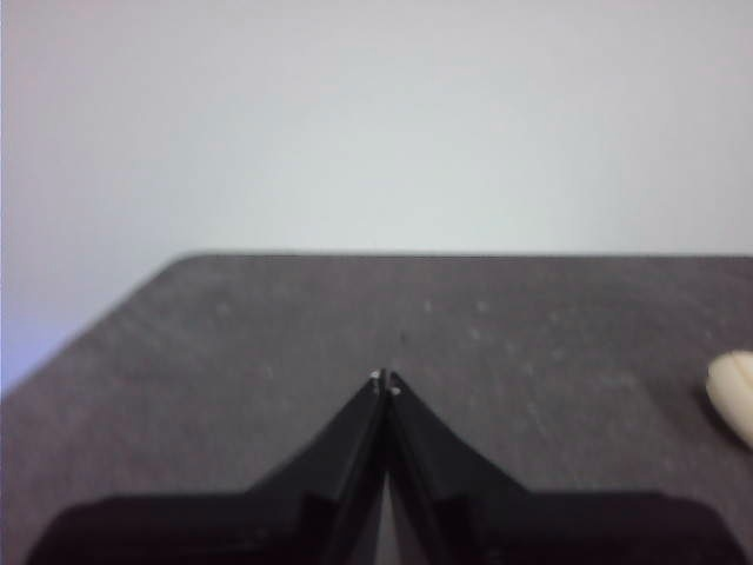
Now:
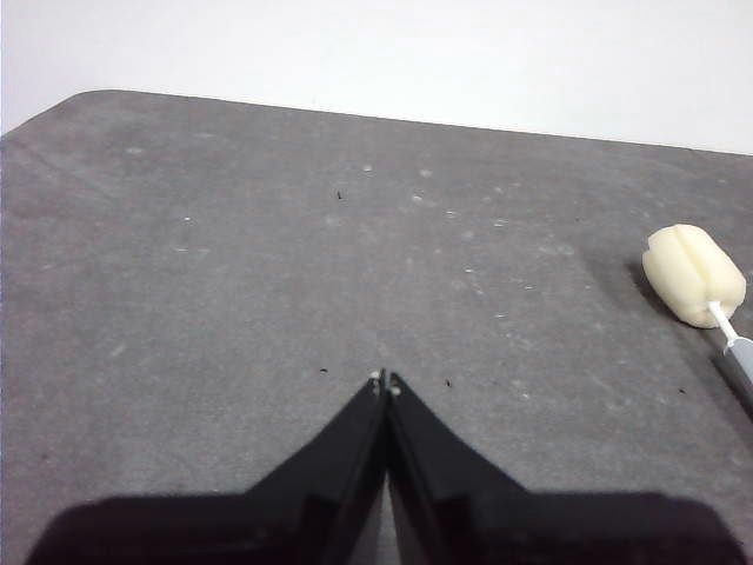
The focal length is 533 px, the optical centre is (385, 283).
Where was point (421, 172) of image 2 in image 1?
[478, 306]
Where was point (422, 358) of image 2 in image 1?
hidden
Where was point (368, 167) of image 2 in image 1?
[428, 306]
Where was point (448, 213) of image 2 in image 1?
[507, 348]
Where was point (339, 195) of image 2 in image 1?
[403, 337]
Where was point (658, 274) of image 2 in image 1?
[723, 405]
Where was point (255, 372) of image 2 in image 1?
hidden
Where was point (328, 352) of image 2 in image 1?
hidden
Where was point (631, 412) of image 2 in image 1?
hidden
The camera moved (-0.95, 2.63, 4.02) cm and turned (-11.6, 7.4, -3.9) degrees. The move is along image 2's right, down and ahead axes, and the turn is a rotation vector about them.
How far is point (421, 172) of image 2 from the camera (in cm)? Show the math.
In image 1: (478, 306)
Lens distortion: small
With the camera's turn undone = (478, 306) rotated by (11.6, -7.4, 3.9) degrees = (411, 202)
Disparity in y = 202 - 172 = 30 px
Pixels from centre = 202 - 283 = -81 px
Depth = (focal length * move down - pixels from centre * move ahead) / disparity = (533 * 2.63 - (-81) * 4.02) / 30 = (1401.79 - (-325.62)) / 30 = 1727.41 / 30 = 57.6 cm
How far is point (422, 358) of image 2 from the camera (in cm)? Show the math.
In image 1: hidden, so can't triangulate
Depth ~ 31.9 cm
